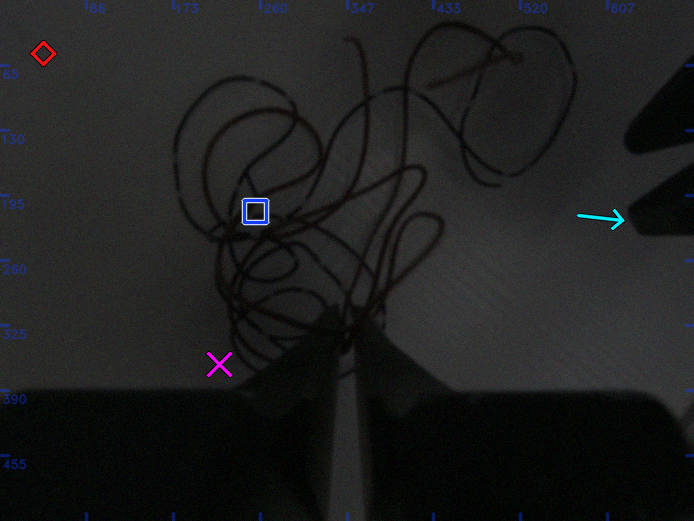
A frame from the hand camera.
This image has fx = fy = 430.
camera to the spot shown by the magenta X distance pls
Around 17.1 centimetres.
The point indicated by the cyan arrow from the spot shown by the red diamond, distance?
Around 23.8 centimetres.
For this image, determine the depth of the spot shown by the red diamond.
Around 15.5 centimetres.
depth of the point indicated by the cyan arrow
Around 17.6 centimetres.
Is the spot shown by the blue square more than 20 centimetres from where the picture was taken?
No.
